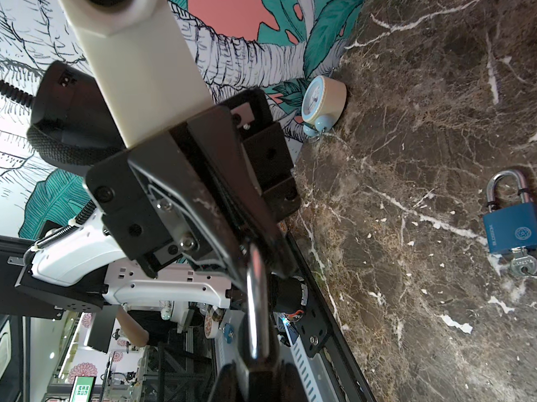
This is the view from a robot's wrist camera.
What size is the blue padlock seen at (x=513, y=227) along its longest edge? Tell me briefly.
The span of the blue padlock seen at (x=513, y=227) along its longest direction is 72 millimetres.
